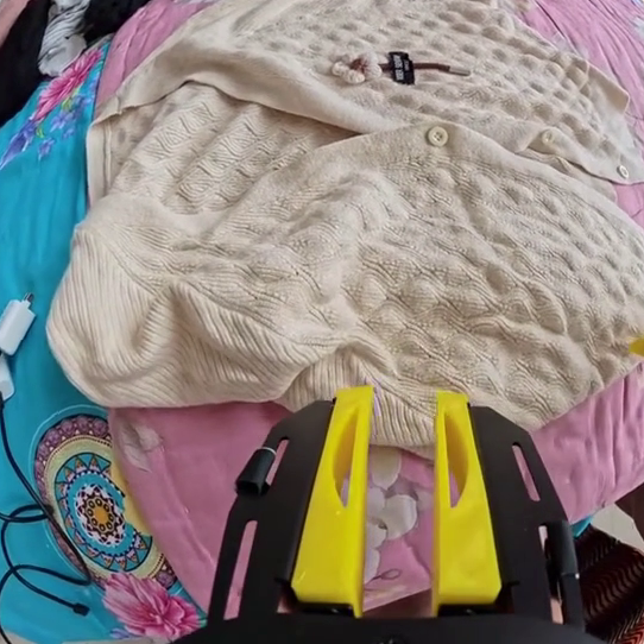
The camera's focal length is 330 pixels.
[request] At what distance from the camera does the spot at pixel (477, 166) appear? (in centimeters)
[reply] 24.7
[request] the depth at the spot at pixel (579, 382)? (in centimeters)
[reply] 20.5
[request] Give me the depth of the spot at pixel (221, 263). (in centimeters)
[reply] 19.4
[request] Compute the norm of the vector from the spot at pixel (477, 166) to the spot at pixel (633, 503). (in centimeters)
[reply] 54.5
